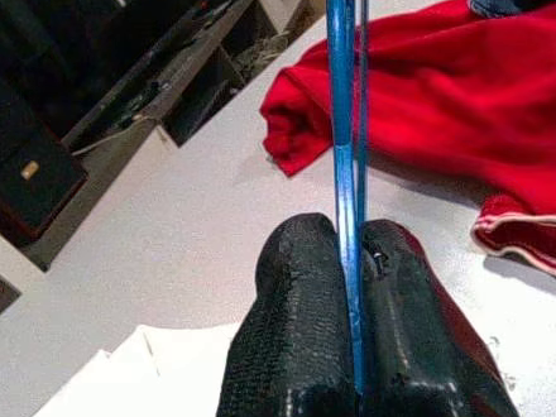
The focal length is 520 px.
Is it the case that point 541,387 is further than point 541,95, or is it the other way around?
point 541,95

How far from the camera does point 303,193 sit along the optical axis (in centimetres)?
46.9

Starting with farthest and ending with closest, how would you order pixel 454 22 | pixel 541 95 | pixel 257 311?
1. pixel 454 22
2. pixel 541 95
3. pixel 257 311

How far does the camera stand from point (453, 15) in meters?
0.522

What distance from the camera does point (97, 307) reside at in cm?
52.7

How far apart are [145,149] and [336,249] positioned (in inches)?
54.64

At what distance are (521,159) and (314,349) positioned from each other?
303 millimetres

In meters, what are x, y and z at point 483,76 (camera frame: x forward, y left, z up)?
(0.424, -0.173, 0.112)

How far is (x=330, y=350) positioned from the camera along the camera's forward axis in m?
0.061

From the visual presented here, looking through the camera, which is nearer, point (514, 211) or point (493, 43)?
point (514, 211)

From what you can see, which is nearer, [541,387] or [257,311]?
[257,311]

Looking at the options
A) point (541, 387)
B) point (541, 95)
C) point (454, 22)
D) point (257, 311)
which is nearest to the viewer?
point (257, 311)

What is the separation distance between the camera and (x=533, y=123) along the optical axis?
34.8 centimetres

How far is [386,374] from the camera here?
0.061 metres

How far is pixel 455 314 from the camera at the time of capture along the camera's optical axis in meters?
0.071

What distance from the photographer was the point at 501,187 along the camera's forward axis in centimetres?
30.1

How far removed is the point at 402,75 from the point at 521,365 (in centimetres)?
32.5

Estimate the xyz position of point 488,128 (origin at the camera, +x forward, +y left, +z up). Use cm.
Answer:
(36.0, -15.0, 5.7)

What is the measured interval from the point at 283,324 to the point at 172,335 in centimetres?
36.4

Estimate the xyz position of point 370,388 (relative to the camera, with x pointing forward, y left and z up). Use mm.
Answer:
(64, -12, -22)

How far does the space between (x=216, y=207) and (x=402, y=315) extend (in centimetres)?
49.1

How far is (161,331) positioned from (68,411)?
10.3 cm

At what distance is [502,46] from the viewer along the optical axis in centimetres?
41.4
